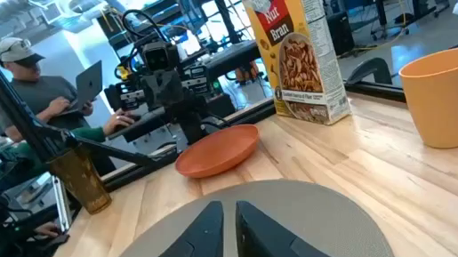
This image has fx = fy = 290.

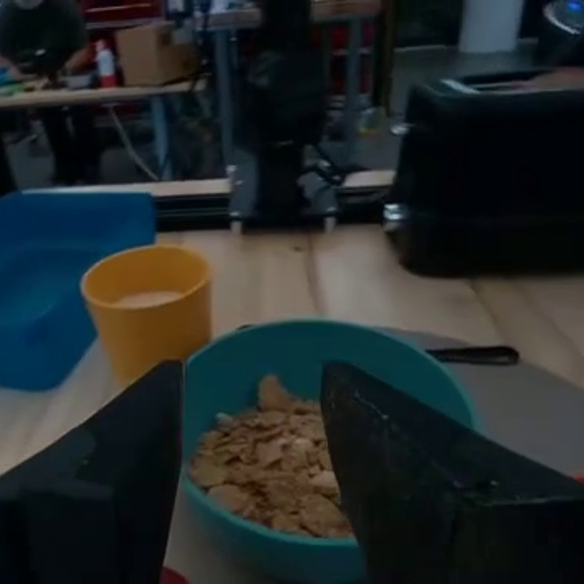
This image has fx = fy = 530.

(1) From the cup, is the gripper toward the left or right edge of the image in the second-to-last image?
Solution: Left
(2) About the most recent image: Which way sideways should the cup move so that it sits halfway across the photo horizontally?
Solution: Right
